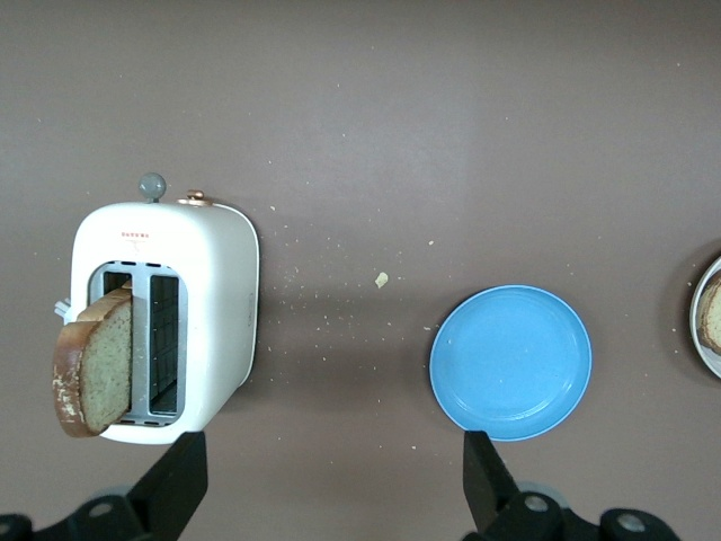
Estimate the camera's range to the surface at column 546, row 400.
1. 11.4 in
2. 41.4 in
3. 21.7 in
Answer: 3
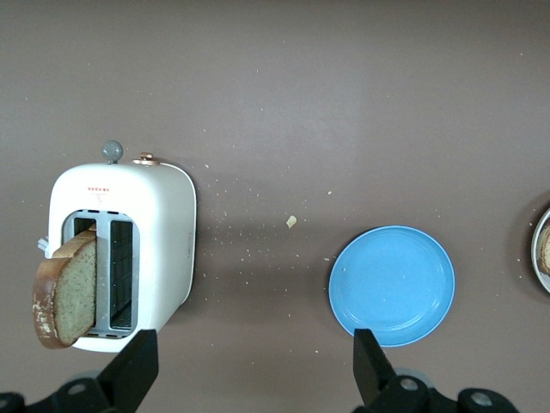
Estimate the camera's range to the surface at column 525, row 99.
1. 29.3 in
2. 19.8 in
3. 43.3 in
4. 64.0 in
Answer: 2
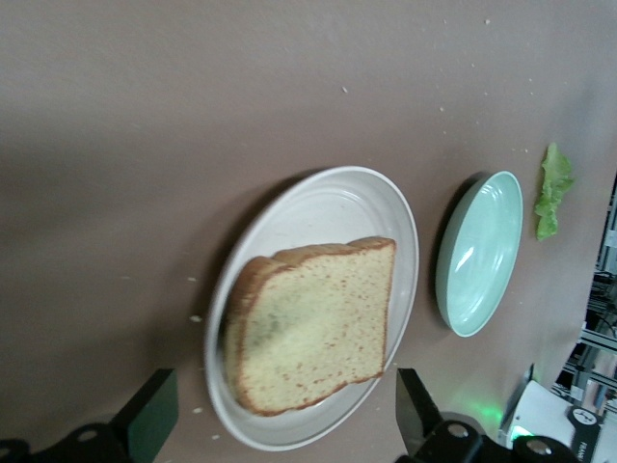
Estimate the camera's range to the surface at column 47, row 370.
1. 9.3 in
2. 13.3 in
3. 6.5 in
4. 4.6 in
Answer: 3
